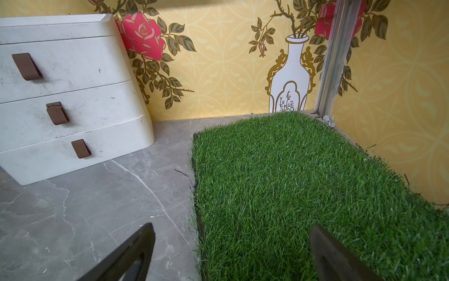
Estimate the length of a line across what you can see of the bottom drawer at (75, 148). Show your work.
Real size ≈ 7.5 cm
Edges: (72, 134), (81, 168)
Size in pixels = sqrt((81 - 72)^2 + (168 - 134)^2) = 35 px
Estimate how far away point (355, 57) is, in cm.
39.8
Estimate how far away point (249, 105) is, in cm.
54.6
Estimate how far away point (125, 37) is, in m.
0.42
